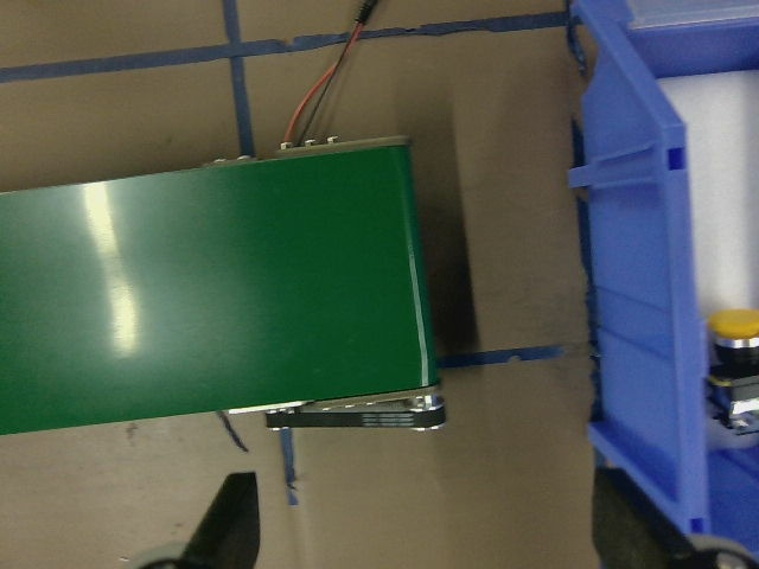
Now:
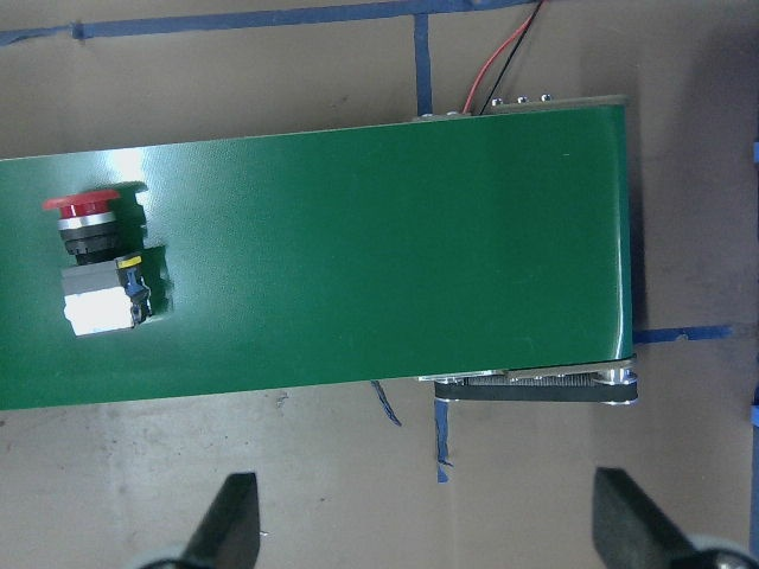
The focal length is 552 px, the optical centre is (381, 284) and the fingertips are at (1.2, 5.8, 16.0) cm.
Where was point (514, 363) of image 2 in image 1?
[313, 394]
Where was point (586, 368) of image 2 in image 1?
[392, 396]
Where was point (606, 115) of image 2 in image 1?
[391, 155]
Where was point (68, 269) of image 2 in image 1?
out of view
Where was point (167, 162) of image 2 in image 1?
out of view
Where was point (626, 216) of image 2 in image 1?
[421, 251]
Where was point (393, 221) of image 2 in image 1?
[187, 264]
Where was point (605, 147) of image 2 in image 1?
[388, 186]
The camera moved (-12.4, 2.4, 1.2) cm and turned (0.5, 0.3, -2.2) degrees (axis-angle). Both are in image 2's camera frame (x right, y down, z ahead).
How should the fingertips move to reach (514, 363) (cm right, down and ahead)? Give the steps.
In image 1: (313, 394)
Lens distortion: small
With the camera's turn undone = (313, 394) rotated by (-0.5, -0.3, 2.2) degrees = (306, 396)
Disparity in x = 306 − 514 = -208 px
Pixels from centre = 306 − 381 = -75 px
Depth = (focal length × move right − pixels from centre × move ahead) ÷ disparity = (552 × (-12.4) − (-75) × 1.2) ÷ (-208) = (-6844.8 − (-90)) ÷ (-208) = -6754.8 ÷ (-208) = 32.5 cm
Right of the camera = (x − centre x) × depth ÷ focal length = (514 − 381) × 32.5 ÷ 552 = 7.8 cm
Down from the camera = (y − centre y) × depth ÷ focal length = (363 − 284) × 32.5 ÷ 552 = 4.7 cm
From the fingertips = (right, down, depth) − fingertips = (7.8, 4.7, 32.5) − (1.2, 5.8, 16.0) = (6.6, -1.1, 16.5) cm
Between the fingers? no
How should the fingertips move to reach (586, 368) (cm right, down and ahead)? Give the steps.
In image 1: (392, 396)
Lens distortion: small
With the camera's turn undone = (392, 396) rotated by (-0.5, -0.3, 2.2) degrees = (385, 401)
Disparity in x = 385 − 586 = -201 px
Pixels from centre = 385 − 381 = 4 px
Depth = (focal length × move right − pixels from centre × move ahead) ÷ disparity = (552 × (-12.4) − 4 × 1.2) ÷ (-201) = (-6844.8 − 4.8) ÷ (-201) = -6849.6 ÷ (-201) = 34.1 cm
Right of the camera = (x − centre x) × depth ÷ focal length = (586 − 381) × 34.1 ÷ 552 = 12.7 cm
Down from the camera = (y − centre y) × depth ÷ focal length = (368 − 284) × 34.1 ÷ 552 = 5.2 cm
From the fingertips = (right, down, depth) − fingertips = (12.7, 5.2, 34.1) − (1.2, 5.8, 16.0) = (11.5, -0.6, 18.1) cm
Between the fingers? no
